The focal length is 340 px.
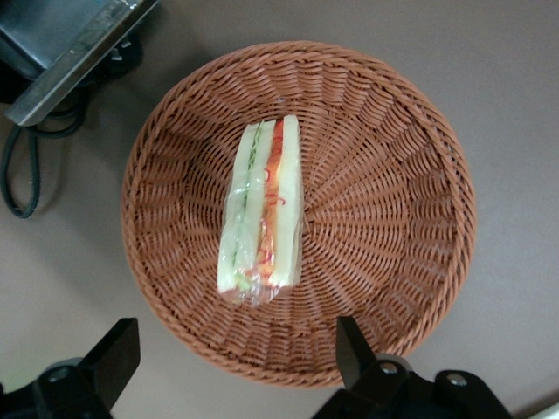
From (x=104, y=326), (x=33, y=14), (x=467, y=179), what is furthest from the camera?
(x=104, y=326)

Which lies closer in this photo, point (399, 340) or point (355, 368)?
point (355, 368)

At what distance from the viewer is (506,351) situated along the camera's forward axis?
0.330 metres

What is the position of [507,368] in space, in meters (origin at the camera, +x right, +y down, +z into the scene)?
(0.223, 0.154, 0.334)

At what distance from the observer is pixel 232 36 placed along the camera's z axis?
0.306m

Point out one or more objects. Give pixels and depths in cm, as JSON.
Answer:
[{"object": "basket", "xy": [392, 217], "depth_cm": 30.3}]

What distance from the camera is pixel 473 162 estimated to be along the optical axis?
0.300 metres

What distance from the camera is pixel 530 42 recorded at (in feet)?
0.909

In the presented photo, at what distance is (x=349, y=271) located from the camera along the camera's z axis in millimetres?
316

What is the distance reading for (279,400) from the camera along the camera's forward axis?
37.6cm

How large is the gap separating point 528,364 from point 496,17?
0.320 metres

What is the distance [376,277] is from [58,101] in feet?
1.003

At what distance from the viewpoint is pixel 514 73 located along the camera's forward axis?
0.283 m

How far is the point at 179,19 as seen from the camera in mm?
309

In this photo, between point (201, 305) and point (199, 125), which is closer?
point (199, 125)

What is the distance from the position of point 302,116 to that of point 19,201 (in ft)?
1.057

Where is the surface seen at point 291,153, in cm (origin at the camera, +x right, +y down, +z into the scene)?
(0.7, -4.6, 25.8)

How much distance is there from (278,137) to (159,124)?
96 millimetres
